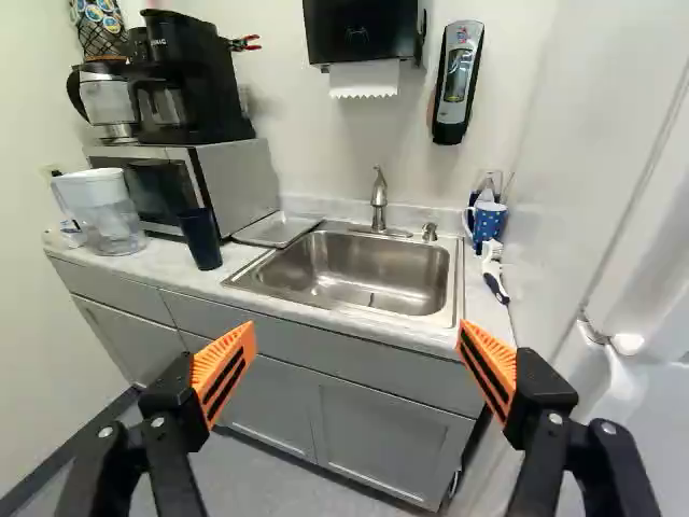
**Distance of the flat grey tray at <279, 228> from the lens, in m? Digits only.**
1.023

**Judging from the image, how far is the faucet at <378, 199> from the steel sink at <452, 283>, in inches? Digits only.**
16.3

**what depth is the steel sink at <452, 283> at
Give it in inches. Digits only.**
26.7

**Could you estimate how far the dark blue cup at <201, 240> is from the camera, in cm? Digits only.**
70.5

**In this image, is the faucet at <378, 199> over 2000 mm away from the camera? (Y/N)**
N.

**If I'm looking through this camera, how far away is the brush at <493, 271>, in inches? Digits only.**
27.6

